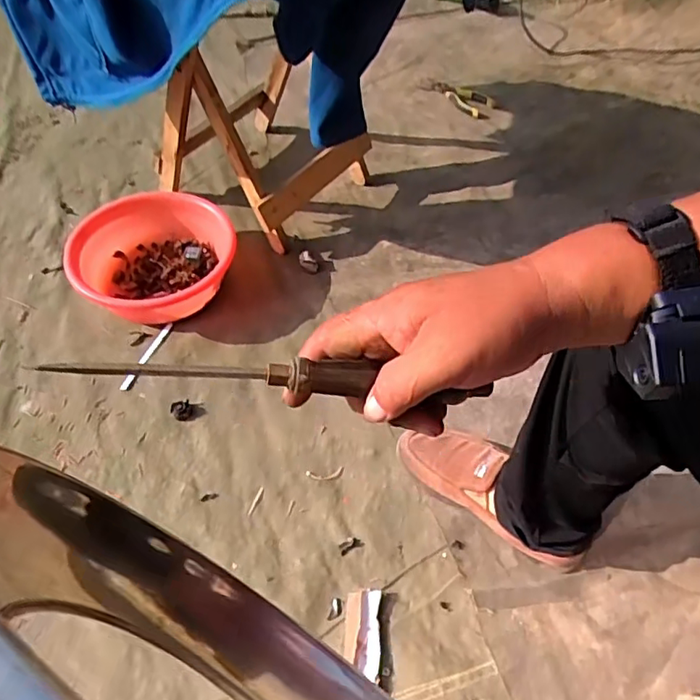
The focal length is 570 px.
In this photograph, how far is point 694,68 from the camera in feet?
4.31

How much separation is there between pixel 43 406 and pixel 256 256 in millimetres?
409

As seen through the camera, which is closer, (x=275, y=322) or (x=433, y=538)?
(x=433, y=538)

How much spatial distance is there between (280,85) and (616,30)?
88.0cm

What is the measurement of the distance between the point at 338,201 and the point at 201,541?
688 mm

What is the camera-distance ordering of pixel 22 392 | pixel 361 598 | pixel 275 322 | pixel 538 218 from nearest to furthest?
pixel 361 598
pixel 22 392
pixel 275 322
pixel 538 218

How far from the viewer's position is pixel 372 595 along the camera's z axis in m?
0.68

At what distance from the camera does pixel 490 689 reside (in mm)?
616

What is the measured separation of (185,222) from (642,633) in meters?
0.89

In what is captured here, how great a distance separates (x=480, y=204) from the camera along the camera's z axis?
1088mm

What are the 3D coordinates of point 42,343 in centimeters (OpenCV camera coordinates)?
(-47.6, -1.0, 88.2)

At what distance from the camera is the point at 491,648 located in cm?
64.3

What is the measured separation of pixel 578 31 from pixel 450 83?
361mm

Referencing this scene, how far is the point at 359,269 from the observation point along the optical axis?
0.99 metres

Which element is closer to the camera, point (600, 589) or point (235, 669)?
point (235, 669)

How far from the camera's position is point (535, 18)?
138.2 centimetres

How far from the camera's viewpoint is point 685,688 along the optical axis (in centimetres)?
62.6

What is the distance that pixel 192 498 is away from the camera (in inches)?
29.38

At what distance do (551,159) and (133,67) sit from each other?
0.84 meters

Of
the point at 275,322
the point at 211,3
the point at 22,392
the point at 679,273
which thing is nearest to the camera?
the point at 679,273

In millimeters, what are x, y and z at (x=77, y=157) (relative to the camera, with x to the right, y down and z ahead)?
(-552, -389, 1153)

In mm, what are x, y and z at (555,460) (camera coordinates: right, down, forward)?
(196, 106, 544)

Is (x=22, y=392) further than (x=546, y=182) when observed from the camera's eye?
No
